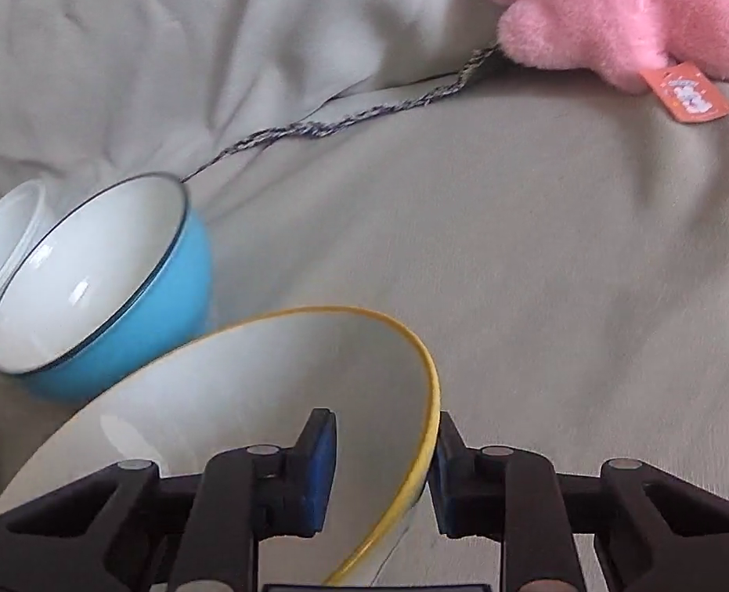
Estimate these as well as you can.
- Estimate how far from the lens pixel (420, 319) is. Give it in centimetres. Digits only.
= 25.8
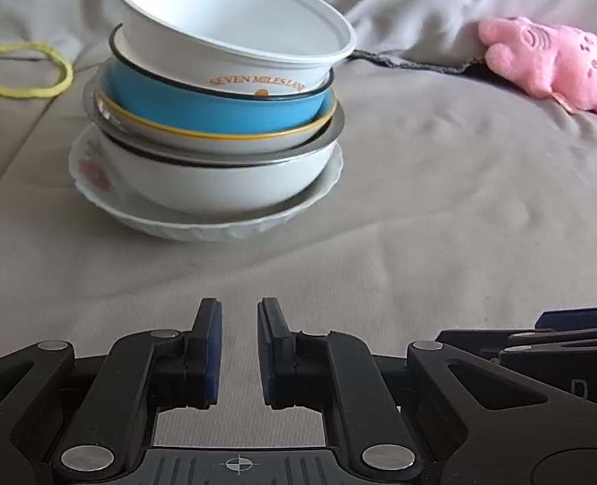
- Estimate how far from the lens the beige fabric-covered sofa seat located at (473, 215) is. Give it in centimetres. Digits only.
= 38.6
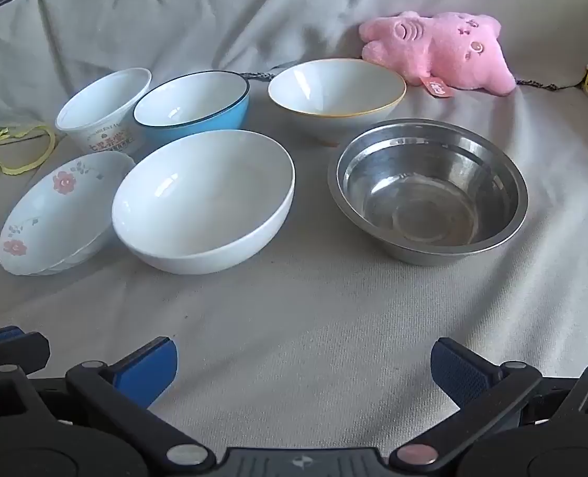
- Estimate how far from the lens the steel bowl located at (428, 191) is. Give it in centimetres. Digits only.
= 36.7
